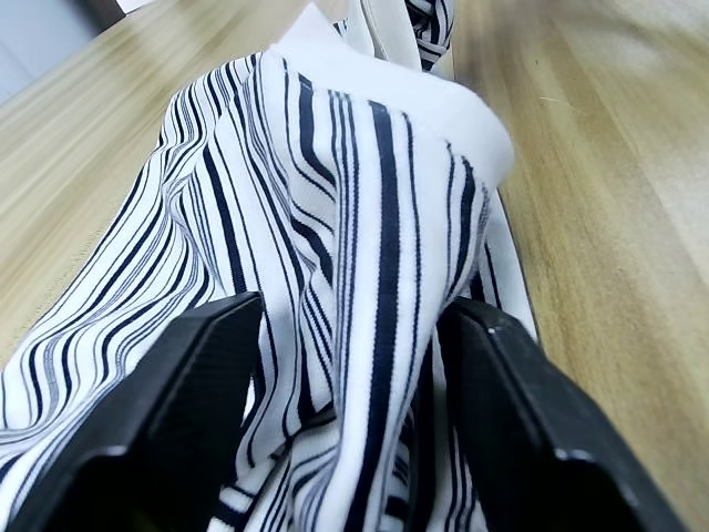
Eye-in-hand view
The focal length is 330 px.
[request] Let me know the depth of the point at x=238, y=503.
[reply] 8.6 centimetres
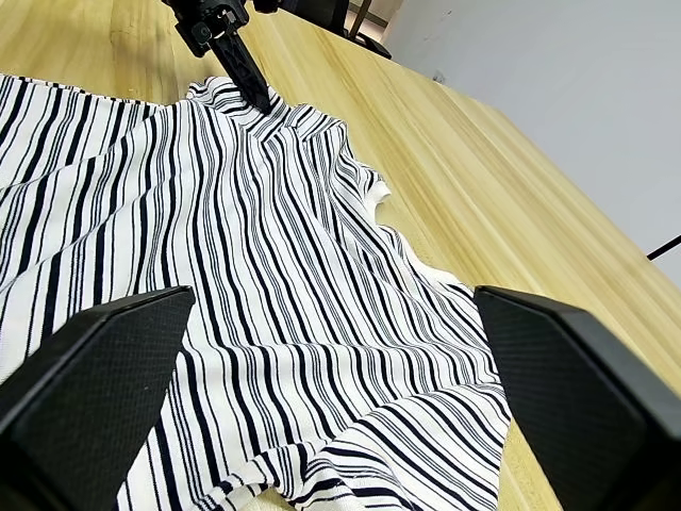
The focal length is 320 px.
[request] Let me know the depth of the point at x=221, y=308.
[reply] 19.1 centimetres
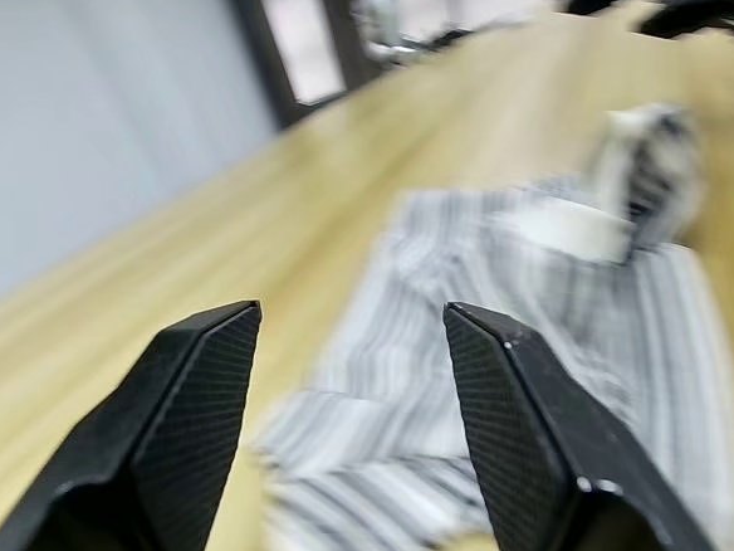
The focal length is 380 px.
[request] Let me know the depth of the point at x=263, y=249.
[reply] 41.7 centimetres
